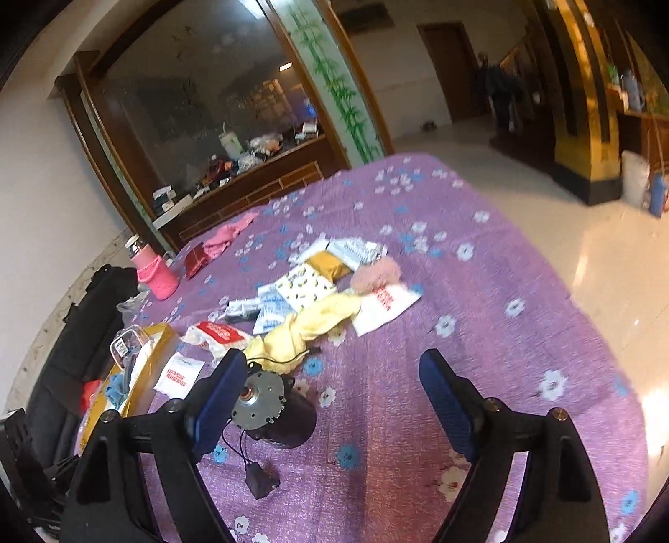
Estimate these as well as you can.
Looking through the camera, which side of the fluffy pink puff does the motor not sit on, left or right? Right
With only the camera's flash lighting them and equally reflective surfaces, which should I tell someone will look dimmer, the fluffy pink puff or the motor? The fluffy pink puff
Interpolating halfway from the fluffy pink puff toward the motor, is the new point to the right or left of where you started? Left
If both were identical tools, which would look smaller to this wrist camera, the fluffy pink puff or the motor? The fluffy pink puff
